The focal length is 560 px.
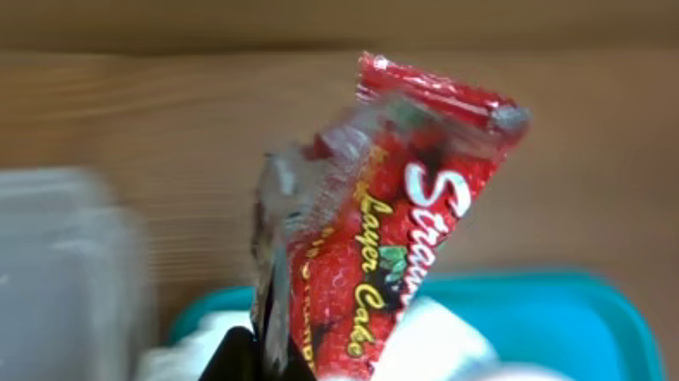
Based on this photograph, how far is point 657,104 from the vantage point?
44.1cm

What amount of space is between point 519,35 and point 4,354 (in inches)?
16.39

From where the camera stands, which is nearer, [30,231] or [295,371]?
[295,371]

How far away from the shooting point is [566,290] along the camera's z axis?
38.5 centimetres

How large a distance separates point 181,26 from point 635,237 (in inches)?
13.28

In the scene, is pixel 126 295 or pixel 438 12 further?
pixel 438 12

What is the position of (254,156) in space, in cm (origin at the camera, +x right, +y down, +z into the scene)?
(-6.0, -2.4, 38.4)

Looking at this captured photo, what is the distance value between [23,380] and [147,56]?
8.97 inches

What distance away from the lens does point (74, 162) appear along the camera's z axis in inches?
14.32

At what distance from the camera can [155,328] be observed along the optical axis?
34.8 centimetres

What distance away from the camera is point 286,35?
38.0 centimetres

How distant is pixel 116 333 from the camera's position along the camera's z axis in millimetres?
341

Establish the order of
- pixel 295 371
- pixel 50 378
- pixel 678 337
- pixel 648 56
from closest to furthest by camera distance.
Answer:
pixel 295 371, pixel 50 378, pixel 678 337, pixel 648 56

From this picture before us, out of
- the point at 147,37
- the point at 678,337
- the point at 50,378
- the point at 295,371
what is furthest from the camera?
the point at 678,337

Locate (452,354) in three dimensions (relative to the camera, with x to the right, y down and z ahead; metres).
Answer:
(0.066, 0.098, 0.356)

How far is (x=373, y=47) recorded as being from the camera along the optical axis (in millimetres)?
414

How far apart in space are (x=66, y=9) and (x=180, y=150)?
0.117 meters

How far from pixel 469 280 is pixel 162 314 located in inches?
7.84

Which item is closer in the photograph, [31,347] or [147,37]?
[31,347]

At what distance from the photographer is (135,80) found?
0.384m

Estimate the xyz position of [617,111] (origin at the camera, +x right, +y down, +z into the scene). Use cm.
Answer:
(20.1, -5.9, 43.5)

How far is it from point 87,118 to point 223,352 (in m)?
0.340

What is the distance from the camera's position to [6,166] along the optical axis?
356mm
